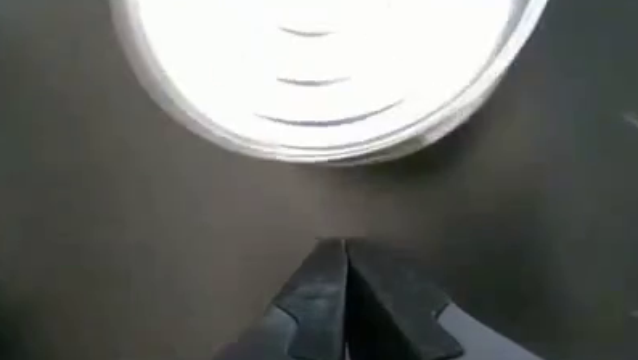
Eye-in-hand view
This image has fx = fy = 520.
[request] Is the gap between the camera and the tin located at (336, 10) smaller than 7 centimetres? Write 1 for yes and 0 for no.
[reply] 0
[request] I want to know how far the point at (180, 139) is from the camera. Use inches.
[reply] Approximately 5.6 inches.
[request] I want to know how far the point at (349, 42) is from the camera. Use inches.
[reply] I'd estimate 4.1 inches.
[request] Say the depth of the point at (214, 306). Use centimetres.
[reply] It's 13.6 centimetres away.
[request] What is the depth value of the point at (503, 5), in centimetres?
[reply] The camera is 9.8 centimetres from the point at (503, 5).
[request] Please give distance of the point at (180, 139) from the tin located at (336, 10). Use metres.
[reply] About 0.060 metres, straight-line.
